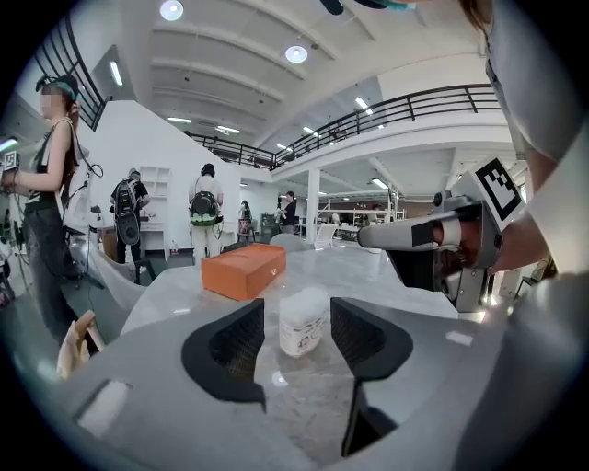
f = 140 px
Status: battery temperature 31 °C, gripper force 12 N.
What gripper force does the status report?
The reported gripper force is 12 N.
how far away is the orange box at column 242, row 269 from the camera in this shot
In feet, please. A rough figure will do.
1 foot
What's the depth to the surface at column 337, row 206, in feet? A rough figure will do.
21 feet
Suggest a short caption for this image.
Gripper reaching for a small white item
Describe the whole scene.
This is a wide fisheye view of a large, bright indoor space with a white ceiling, round and strip lights, and an upper level with black railings. In front, a gripper reaches toward a small white item on a pale table that also holds an orange box. Several people stand in the background, some wearing backpacks, and another gripper with a black-and-white marker is on the right.
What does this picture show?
A gripper's two dark jaws are on either side of a small white object on a table, with an orange box behind it and people in a large room beyond.
